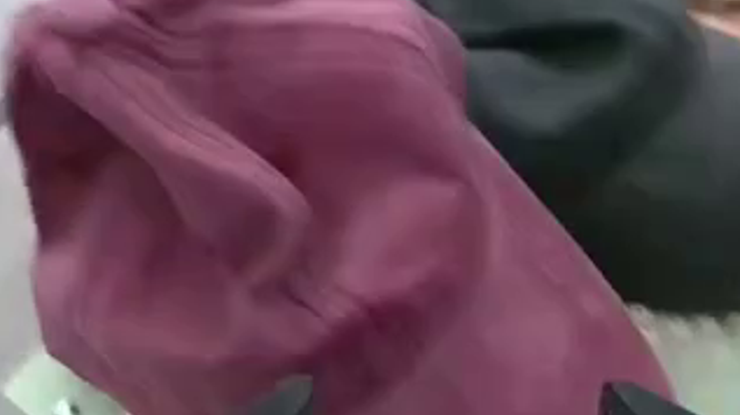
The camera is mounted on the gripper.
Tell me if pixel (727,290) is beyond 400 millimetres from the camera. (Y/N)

N

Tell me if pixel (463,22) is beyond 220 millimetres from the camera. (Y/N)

Y

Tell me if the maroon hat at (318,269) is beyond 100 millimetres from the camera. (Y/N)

Y

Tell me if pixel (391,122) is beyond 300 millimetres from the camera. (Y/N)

N

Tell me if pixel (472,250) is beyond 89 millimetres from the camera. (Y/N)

Y

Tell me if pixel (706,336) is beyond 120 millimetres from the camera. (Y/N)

Y

